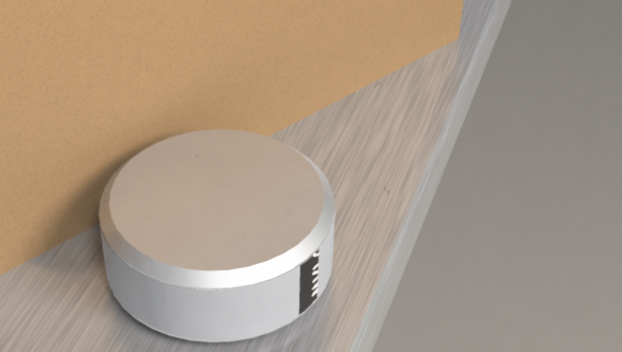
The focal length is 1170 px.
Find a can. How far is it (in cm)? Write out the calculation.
Position in the image: (218, 235)
Opposite edges: (101, 235), (333, 235)
Span in pixels = 333 - 101 = 232 px
Actual span ≈ 8.1 cm
Distance = focal length · actual span / span in pixels = 1170 · 8.1 / 232 = 40.8 cm
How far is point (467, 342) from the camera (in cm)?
140.6
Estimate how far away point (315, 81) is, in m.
0.506
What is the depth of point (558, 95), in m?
1.793
